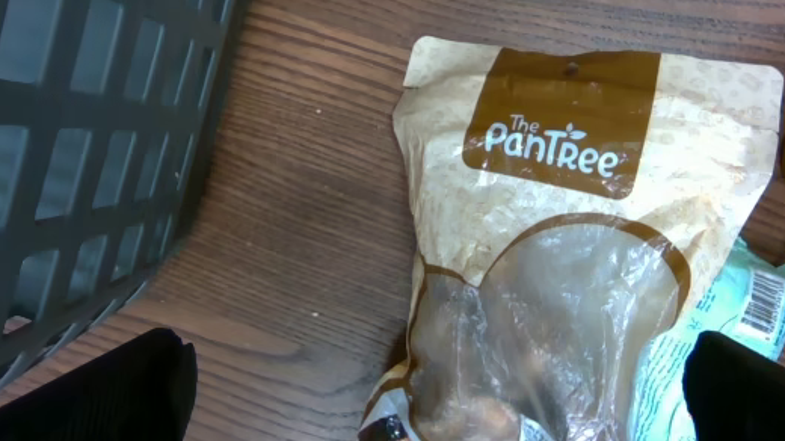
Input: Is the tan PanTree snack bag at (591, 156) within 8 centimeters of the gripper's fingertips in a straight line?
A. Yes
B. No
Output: B
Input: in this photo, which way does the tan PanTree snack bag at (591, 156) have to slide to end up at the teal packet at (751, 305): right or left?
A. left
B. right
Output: B
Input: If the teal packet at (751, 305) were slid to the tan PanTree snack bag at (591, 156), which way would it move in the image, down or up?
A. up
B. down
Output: A
